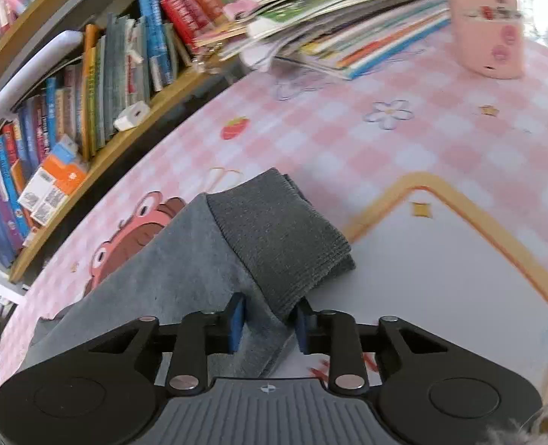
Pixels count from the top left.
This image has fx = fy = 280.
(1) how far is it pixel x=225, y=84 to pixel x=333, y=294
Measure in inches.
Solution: Around 16 inches, point to point.
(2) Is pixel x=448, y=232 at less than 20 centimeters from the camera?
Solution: Yes.
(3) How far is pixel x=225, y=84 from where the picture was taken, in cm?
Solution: Maybe 42 centimeters.
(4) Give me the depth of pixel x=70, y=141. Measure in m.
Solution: It's 0.38 meters away.
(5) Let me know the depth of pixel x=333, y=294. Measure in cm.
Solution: I'd say 16 centimeters.
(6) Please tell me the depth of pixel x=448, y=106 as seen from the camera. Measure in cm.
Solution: Roughly 19 centimeters from the viewpoint.
